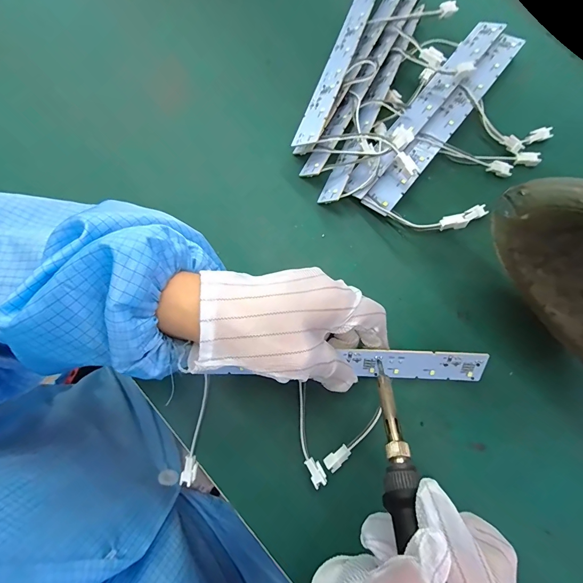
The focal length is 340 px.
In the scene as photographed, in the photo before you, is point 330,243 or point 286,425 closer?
point 286,425

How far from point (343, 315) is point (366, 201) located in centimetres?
11.5

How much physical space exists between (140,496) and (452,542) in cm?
25.6

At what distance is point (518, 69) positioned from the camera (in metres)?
0.429

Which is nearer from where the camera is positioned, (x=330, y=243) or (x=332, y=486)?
(x=332, y=486)

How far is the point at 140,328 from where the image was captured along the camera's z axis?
0.576 feet

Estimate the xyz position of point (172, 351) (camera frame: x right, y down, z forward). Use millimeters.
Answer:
(-72, 37, 207)

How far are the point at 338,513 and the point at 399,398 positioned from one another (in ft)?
0.284

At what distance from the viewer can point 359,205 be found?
27.6 centimetres

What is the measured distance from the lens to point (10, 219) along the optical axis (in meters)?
0.229

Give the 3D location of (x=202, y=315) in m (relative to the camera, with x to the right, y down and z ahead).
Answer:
(-0.047, 0.013, 0.177)

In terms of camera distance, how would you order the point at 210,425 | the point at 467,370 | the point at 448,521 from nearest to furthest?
the point at 448,521
the point at 467,370
the point at 210,425

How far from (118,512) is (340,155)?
1.052 feet

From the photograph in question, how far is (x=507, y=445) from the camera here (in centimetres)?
24.1

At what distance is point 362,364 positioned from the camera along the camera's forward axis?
0.755ft

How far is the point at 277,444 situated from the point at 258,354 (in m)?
0.103

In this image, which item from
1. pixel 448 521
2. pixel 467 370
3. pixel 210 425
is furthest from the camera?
pixel 210 425

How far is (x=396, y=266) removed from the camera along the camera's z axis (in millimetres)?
265

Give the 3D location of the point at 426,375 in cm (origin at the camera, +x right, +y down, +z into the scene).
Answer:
(9.3, 5.8, 23.1)

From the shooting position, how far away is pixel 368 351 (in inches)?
8.87

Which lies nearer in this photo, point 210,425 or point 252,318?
point 252,318

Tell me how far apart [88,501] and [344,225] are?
28.2 cm

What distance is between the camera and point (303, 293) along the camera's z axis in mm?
191
